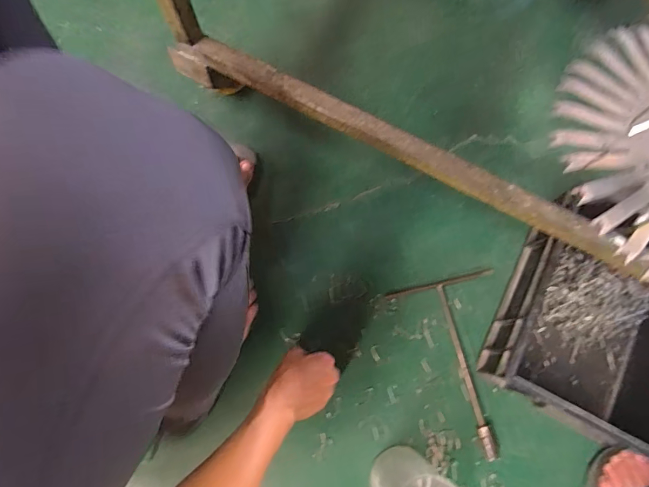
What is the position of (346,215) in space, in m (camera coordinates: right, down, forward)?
(0.040, -0.050, 0.711)

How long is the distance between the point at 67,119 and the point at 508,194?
0.528 m

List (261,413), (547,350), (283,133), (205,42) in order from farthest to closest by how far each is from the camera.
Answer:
(283,133) > (547,350) > (205,42) > (261,413)

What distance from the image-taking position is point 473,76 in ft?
2.564

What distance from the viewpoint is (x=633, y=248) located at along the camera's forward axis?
9.57 inches

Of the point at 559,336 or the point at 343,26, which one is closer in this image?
the point at 559,336

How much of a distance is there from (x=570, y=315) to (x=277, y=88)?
573mm

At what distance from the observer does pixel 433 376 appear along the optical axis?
659 mm

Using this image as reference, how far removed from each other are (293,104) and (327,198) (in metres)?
0.188

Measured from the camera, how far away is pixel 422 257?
2.349 ft

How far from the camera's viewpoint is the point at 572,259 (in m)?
0.643

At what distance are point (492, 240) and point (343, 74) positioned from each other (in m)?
0.418

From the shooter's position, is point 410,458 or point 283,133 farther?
point 283,133

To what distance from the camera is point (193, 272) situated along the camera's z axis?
0.592 feet

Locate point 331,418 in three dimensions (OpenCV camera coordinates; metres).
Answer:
(0.012, 0.282, 0.635)

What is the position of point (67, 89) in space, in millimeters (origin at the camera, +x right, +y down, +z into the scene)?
(-109, -65, 167)

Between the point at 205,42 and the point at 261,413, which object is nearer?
the point at 261,413

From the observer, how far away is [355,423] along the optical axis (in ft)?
2.064

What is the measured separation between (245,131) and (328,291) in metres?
0.343

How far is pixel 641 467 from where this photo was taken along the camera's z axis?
0.600 meters

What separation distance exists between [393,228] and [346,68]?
32.3cm

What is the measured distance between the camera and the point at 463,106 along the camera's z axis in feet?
2.510

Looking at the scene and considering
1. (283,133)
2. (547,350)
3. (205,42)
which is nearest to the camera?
(205,42)
